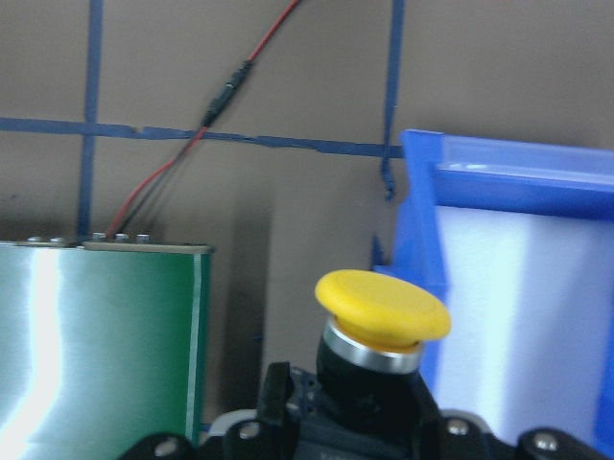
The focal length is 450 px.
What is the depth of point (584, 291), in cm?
34.8
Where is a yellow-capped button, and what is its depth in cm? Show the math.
Pixel: (385, 311)
Endpoints: (315, 287), (445, 336)
Apparent span = √((445 - 315)² + (336 - 287)²) = 139 px
True span ≈ 4.2 cm
Depth = focal length × true span / apparent span = 450 × 4.2 / 139 = 13.6 cm
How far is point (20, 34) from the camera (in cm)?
34.5
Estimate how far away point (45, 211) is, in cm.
35.5
